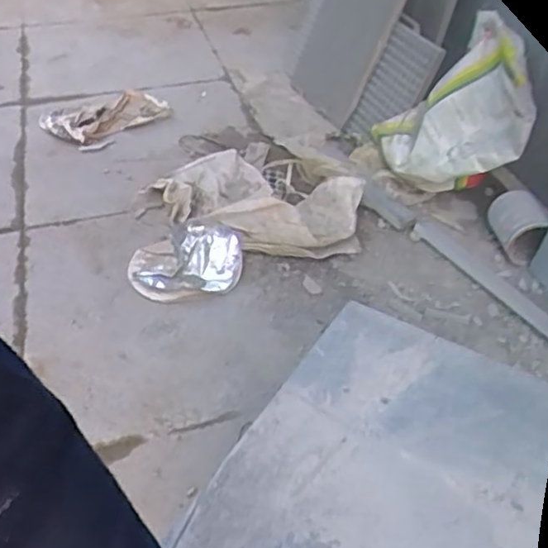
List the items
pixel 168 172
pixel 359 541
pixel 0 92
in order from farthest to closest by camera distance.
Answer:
pixel 0 92 → pixel 168 172 → pixel 359 541

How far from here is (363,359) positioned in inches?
24.63

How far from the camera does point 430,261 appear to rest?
115.3 cm

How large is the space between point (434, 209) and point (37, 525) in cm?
117.8

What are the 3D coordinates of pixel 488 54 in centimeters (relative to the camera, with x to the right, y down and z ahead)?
(40.7, -41.8, 119.5)

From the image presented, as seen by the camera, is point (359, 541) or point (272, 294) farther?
point (272, 294)

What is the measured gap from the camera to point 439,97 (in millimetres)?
1253

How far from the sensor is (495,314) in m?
1.063

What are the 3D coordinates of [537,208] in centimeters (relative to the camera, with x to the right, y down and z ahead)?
(47.6, -11.8, 113.2)

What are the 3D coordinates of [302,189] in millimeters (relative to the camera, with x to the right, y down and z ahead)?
(62, -180, 1349)

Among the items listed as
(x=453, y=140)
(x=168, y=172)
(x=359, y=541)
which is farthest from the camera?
(x=168, y=172)

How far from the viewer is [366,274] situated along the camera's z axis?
1.164 m

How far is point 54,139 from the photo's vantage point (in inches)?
61.83

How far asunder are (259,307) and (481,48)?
668 millimetres

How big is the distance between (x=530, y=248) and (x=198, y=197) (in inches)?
26.00

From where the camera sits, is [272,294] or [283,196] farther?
[283,196]

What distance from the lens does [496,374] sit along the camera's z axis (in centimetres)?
60.6

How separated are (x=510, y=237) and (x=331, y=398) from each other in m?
0.712

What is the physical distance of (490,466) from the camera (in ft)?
1.757

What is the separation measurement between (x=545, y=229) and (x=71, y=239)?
91.5 centimetres

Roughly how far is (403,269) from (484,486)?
2.148 feet

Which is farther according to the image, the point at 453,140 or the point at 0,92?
the point at 0,92

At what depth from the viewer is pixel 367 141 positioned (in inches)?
53.54
